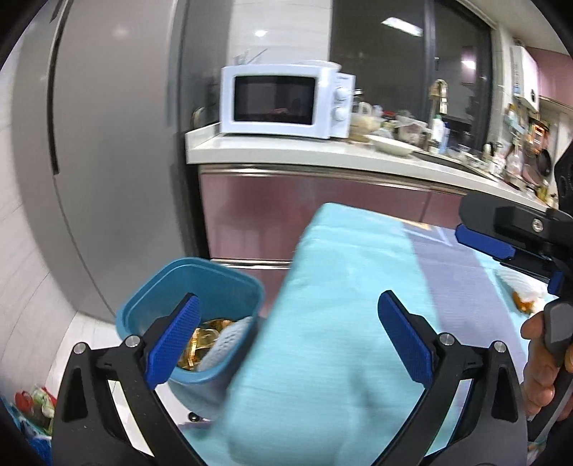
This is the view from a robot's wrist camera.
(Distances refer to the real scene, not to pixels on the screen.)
How long would a straight line from the spot at pixel column 302, row 345 to the spot at pixel column 138, row 210 be?

Estimated: 57.1 cm.

Please tell me the depth of the spot at pixel column 225, row 286 as seen from the camera.

Roughly 36.4 cm.

How far away does the spot at pixel column 138, row 210 sit from the point where this was shot?

Roughly 51.9 cm from the viewpoint.

depth from camera for the spot at pixel column 294, row 158

Close to 56.2 cm.

Give the depth of the spot at pixel column 302, row 345 relative to the camera.

Roughly 19.7 cm from the viewpoint.

How far apart, point to point, are the spot at pixel column 225, row 286 and the spot at pixel column 357, row 242?

Best guess: 23.4 cm.

